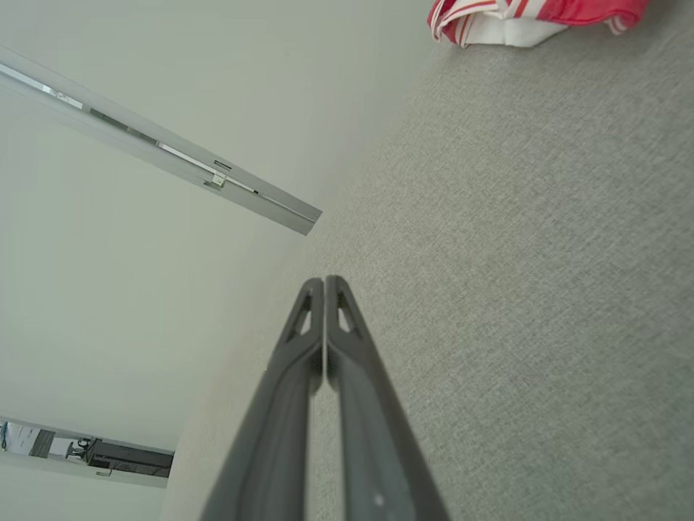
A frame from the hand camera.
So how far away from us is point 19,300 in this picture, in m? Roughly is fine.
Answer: 0.79 m
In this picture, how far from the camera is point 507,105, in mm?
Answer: 238 mm
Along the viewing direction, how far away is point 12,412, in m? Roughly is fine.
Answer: 0.97 m
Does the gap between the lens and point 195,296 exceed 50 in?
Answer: nope
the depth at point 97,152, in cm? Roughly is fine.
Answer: 65 cm
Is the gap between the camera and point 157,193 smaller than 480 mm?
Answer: nope
